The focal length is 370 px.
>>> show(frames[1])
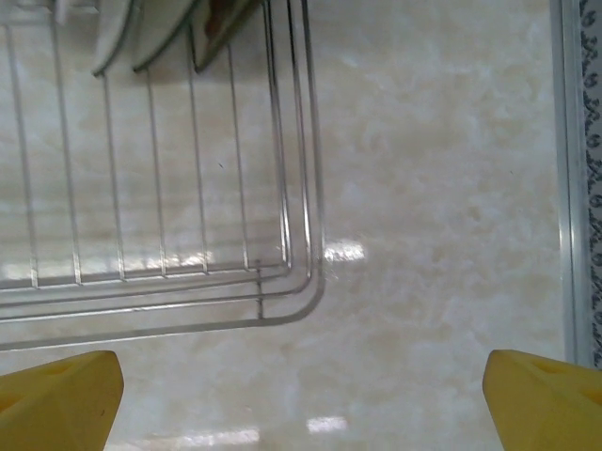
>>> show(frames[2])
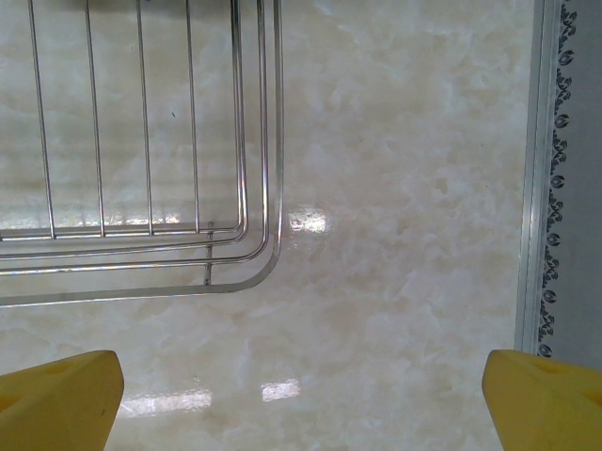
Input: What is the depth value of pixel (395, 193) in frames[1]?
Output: 0.309 meters
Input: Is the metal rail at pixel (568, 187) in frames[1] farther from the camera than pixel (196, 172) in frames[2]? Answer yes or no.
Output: yes
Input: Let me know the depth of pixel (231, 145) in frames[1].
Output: 0.294 meters
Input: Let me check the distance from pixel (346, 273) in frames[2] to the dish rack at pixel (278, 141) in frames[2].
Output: 0.117 meters
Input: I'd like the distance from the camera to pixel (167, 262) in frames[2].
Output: 0.269 meters
